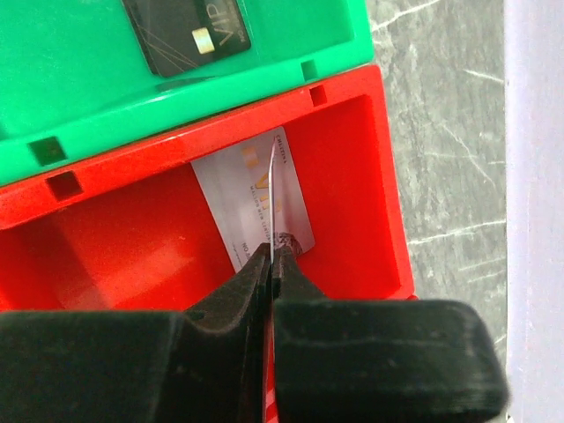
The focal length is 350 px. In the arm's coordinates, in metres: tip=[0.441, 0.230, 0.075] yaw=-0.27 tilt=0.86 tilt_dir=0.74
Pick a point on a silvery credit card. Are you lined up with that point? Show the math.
Silvery credit card: at (239, 207)
Spot straight below the gripper: (227, 220)
Gap right in the image ≈ 0.007 m
Gap up in the image ≈ 0.007 m
Image right, in the arm's axes = (cos(yaw), sin(yaw)) = (cos(-0.27), sin(-0.27)) = (0.964, -0.267)
Image up, in the arm's axes = (-sin(yaw), cos(yaw)) = (0.267, 0.964)
Move = gap right × image right + gap up × image up = 0.007 × (0.964, -0.267) + 0.007 × (0.267, 0.964) = (0.009, 0.005) m
New position = tip + move = (0.441, 0.230) + (0.009, 0.005) = (0.450, 0.235) m
Length of the move = √(0.009² + 0.005²) = 0.010 m
Lined up (within 0.02 m)? 0.010 < 0.02, so yes
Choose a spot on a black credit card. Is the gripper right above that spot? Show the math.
Black credit card: at (187, 33)
Spot straight below the gripper: (227, 220)
Gap right in the image ≈ -0.019 m
Gap up in the image ≈ 0.099 m
Image right, in the arm's axes = (cos(yaw), sin(yaw)) = (cos(-0.27), sin(-0.27)) = (0.964, -0.267)
Image up, in the arm's axes = (-sin(yaw), cos(yaw)) = (0.267, 0.964)
Move = gap right × image right + gap up × image up = -0.019 × (0.964, -0.267) + 0.099 × (0.267, 0.964) = (0.008, 0.101) m
New position = tip + move = (0.441, 0.230) + (0.008, 0.101) = (0.449, 0.331) m
Length of the move = √(0.008² + 0.101²) = 0.101 m
Lined up (within 0.02 m)? 0.101 ≥ 0.02, so no
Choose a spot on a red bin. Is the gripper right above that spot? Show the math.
Red bin: at (115, 239)
Spot straight below the gripper: (227, 220)
Gap right in the image ≈ -0.058 m
Gap up in the image ≈ -0.004 m
Image right, in the arm's axes = (cos(yaw), sin(yaw)) = (cos(-0.27), sin(-0.27)) = (0.964, -0.267)
Image up, in the arm's axes = (-sin(yaw), cos(yaw)) = (0.267, 0.964)
Move = gap right × image right + gap up × image up = -0.058 × (0.964, -0.267) + (-0.004) × (0.267, 0.964) = (-0.057, 0.012) m
New position = tip + move = (0.441, 0.230) + (-0.057, 0.012) = (0.384, 0.242) m
Length of the move = √((-0.057)² + 0.012²) = 0.058 m
Lined up (within 0.02 m)? 0.058 ≥ 0.02, so no
